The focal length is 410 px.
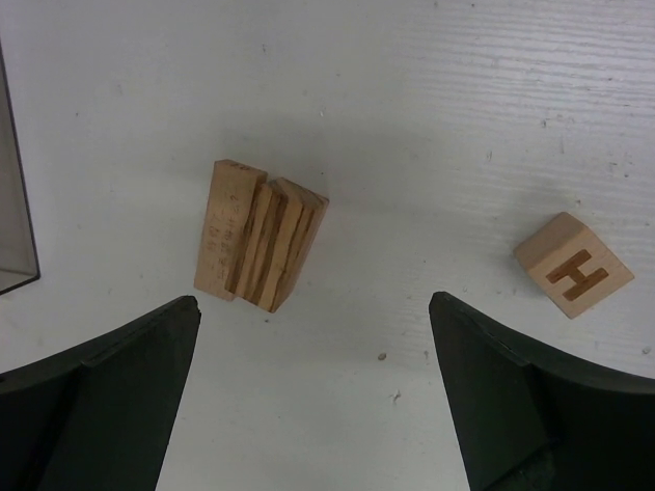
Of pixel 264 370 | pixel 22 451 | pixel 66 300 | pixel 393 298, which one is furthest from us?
pixel 66 300

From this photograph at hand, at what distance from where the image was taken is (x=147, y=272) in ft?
0.835

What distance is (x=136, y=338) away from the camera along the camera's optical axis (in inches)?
4.00

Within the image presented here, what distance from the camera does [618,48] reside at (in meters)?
0.166

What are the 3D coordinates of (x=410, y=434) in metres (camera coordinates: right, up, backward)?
(0.049, -0.112, -0.242)

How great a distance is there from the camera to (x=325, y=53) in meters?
0.194

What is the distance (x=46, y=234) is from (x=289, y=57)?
19.7 centimetres

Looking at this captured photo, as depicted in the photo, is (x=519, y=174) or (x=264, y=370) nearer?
(x=519, y=174)

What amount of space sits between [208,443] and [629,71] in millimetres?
318

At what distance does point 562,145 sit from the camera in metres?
0.180

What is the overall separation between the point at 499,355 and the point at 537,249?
0.352 feet

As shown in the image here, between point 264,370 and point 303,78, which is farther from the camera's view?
point 264,370

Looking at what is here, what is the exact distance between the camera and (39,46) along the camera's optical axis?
0.749ft

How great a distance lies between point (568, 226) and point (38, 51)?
0.948 ft

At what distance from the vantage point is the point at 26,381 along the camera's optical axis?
0.241 feet

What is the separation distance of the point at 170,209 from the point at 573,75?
21.2cm

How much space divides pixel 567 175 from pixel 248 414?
0.230 m

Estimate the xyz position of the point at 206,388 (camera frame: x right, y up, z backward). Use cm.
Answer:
(-8.0, -9.5, -27.0)

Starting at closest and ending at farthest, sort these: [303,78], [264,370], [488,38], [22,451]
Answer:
[22,451]
[488,38]
[303,78]
[264,370]

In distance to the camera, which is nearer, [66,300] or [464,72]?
[464,72]

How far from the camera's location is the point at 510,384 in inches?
3.31

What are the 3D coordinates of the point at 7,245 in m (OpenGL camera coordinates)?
(-0.216, 0.000, -0.274)

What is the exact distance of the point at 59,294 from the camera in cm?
27.8
